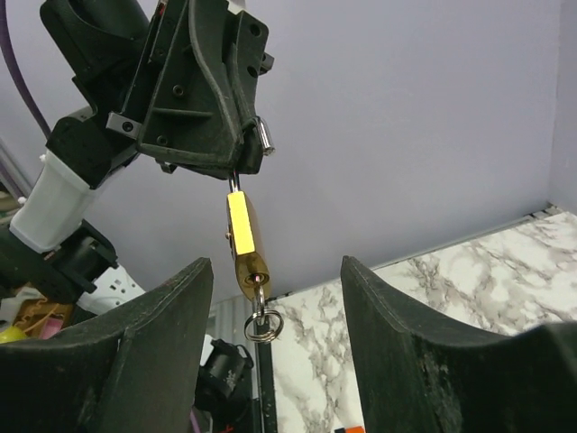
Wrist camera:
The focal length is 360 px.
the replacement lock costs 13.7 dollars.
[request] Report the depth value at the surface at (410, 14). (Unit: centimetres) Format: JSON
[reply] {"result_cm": 60.9}
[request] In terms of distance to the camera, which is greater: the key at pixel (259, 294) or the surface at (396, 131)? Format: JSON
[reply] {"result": "surface at (396, 131)"}
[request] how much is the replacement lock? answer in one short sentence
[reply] the replacement lock costs 13.7 dollars.
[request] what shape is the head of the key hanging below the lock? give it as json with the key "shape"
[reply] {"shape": "round"}
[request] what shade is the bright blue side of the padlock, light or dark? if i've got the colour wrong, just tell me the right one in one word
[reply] yellow
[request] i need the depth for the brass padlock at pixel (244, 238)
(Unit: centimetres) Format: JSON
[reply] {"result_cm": 12.9}
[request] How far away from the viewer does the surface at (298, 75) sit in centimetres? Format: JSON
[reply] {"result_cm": 63.0}
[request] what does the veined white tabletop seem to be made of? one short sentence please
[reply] it looks like marble or a marble-patterned surface.
